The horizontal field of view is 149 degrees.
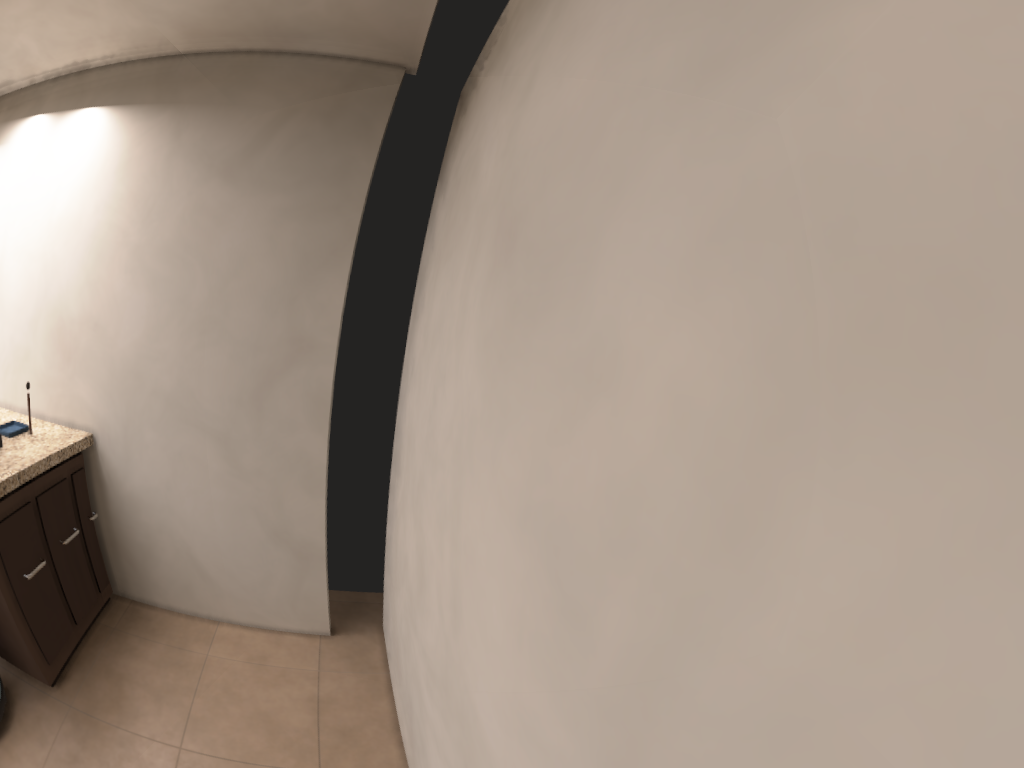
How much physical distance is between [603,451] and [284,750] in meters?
1.668

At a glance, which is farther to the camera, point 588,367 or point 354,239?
point 354,239

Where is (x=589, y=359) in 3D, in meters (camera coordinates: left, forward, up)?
(-0.056, 0.278, 0.018)

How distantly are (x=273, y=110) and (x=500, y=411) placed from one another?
166.9 centimetres

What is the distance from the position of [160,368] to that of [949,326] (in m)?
1.891

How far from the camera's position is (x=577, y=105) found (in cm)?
33.6

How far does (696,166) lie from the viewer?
0.606 ft

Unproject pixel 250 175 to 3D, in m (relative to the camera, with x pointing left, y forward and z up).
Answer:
(1.038, 1.159, 0.828)

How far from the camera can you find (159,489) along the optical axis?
3.849ft

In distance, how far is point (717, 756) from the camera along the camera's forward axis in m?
0.107

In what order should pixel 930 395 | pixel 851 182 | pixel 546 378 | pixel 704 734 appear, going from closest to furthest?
1. pixel 930 395
2. pixel 851 182
3. pixel 704 734
4. pixel 546 378

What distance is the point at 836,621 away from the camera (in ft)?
0.288

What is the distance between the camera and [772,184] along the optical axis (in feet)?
0.450

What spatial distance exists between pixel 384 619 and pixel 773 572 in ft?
6.623

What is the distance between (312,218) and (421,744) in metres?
1.778

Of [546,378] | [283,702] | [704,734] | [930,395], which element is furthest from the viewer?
[283,702]

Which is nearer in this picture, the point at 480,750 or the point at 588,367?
the point at 588,367

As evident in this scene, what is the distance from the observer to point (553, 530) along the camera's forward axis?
0.292 m

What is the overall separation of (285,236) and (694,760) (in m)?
1.677

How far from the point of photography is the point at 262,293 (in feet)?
4.147

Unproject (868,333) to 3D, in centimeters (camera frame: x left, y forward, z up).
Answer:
(-12.7, 9.8, 1.8)

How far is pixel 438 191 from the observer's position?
1.412 meters
